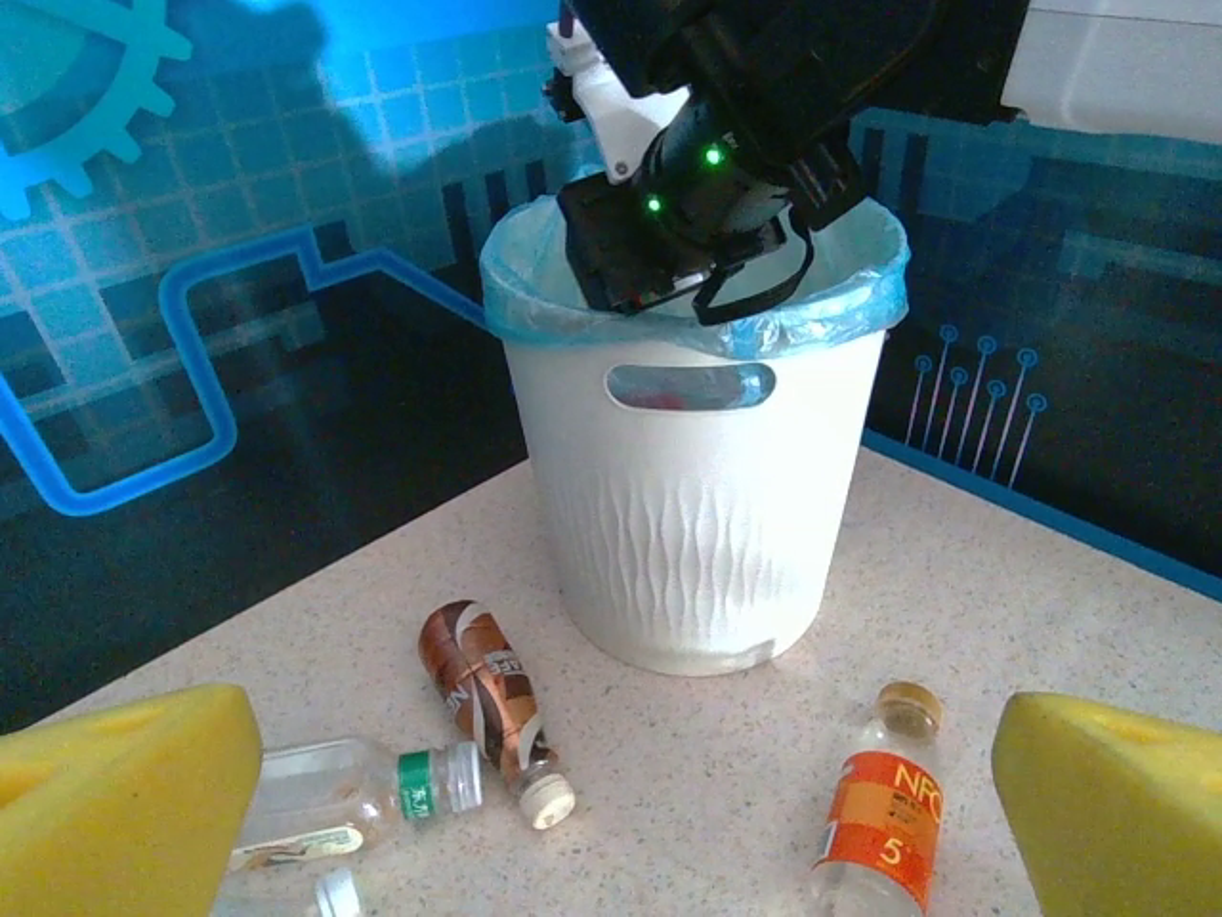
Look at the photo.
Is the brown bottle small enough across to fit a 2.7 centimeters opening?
nope
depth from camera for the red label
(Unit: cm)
~39.5 centimeters
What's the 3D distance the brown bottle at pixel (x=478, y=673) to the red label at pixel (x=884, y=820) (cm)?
~26.3 centimeters
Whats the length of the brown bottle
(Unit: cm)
~16.6 centimeters
